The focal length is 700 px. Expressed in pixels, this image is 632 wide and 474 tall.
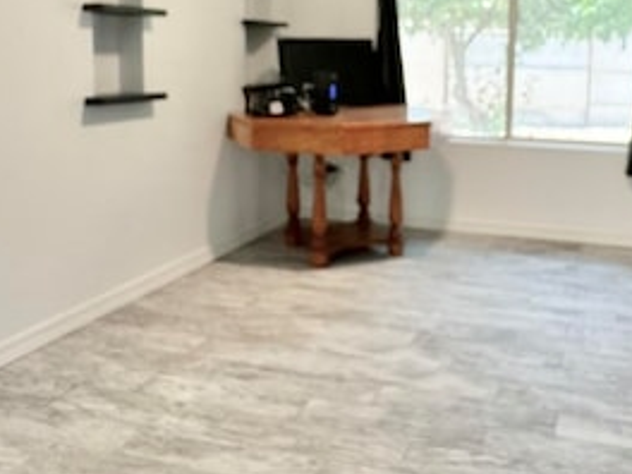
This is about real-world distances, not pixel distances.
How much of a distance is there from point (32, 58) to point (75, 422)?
4.08ft

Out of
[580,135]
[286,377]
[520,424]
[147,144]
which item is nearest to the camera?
[520,424]

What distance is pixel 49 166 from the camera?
2792mm

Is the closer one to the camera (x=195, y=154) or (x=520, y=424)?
(x=520, y=424)

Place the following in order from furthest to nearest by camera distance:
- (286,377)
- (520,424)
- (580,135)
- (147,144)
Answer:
(580,135), (147,144), (286,377), (520,424)

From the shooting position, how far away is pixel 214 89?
369 cm

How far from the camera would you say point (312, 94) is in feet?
12.4

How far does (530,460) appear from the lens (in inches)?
77.8

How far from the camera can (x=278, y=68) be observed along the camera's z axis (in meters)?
4.17

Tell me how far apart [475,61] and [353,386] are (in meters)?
2.42

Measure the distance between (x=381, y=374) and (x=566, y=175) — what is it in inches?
81.2

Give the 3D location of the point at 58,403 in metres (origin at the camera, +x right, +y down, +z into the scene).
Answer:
(-0.76, 0.48, 2.46)

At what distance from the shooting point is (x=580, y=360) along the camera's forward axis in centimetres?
253

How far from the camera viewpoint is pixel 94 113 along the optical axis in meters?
2.95

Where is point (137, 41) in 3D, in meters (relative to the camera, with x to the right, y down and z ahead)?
(-0.77, -0.87, 3.14)

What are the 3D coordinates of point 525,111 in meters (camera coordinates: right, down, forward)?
(1.27, -0.76, 4.05)

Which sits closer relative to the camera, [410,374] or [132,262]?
[410,374]

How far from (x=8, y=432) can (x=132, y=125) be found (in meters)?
1.34

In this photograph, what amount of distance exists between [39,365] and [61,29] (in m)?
1.20

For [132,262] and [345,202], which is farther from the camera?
[345,202]

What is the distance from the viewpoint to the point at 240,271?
369cm

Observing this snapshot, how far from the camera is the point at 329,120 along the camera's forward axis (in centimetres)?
346

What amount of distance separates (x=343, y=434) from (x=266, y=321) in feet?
3.06
